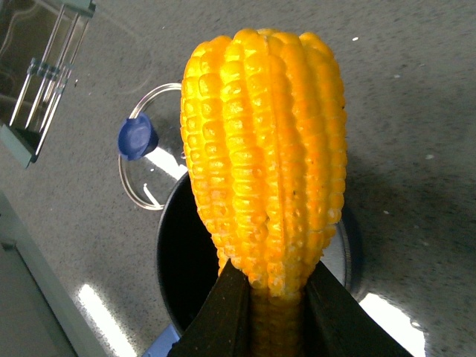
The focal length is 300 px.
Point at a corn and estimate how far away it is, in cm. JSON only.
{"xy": [263, 115], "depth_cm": 7.3}
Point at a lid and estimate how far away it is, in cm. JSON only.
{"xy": [152, 165], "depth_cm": 40.4}
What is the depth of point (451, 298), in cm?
21.3
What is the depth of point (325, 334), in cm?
6.3
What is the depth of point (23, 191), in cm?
62.1
